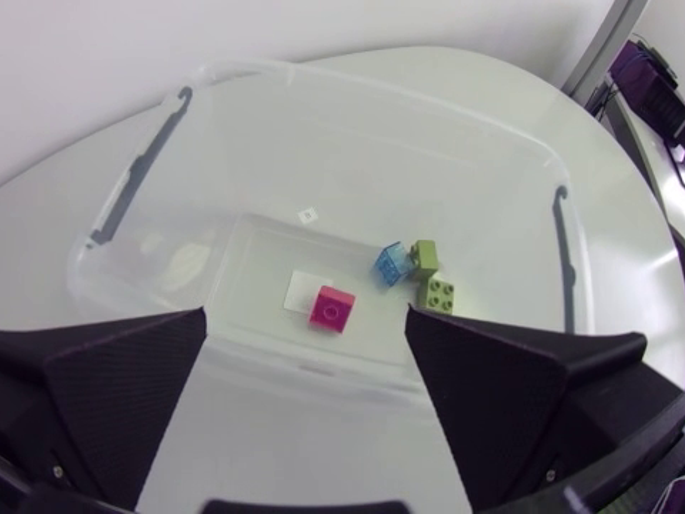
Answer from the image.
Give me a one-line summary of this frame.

A wrist or hand-held gripper camera looks down at a clear plastic bin with a few colourful toy bricks in it, on a white table.

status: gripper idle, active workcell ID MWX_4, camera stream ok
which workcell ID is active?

MWX_4

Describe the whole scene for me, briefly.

A translucent plastic bin sits on a white surface with a rounded edge, holding a few toy bricks and a small white rectangle. Two dark gripper fingers come in from the lower left and right. A pale wall is behind the table, and some dark equipment with cables shows at the upper right.

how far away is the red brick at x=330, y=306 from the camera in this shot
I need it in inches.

11.1 inches.

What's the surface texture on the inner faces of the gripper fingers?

fine ridges or grid texture

